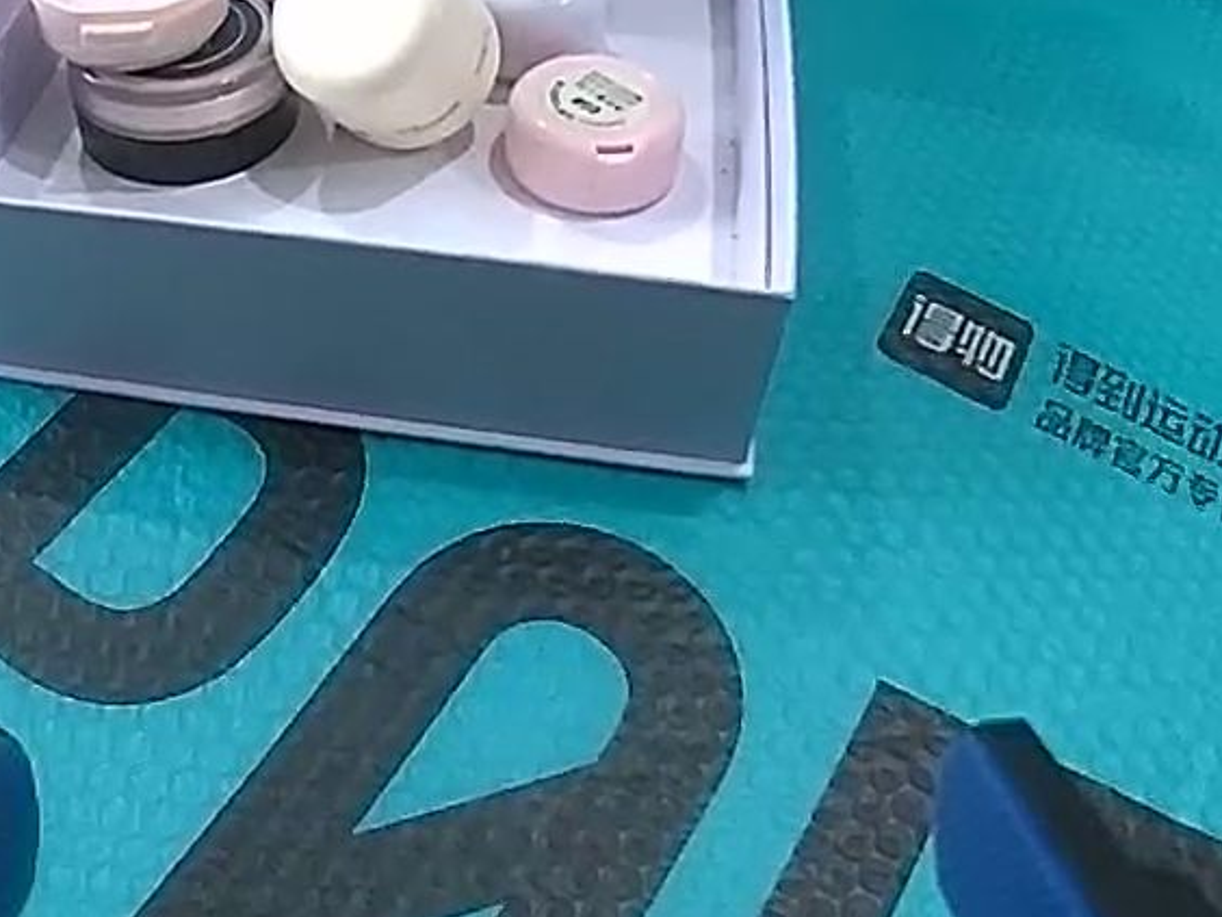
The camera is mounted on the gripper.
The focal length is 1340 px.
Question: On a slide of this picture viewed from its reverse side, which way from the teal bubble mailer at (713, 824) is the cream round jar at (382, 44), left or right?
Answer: right

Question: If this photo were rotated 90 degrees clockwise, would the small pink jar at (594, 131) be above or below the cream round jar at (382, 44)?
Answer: below

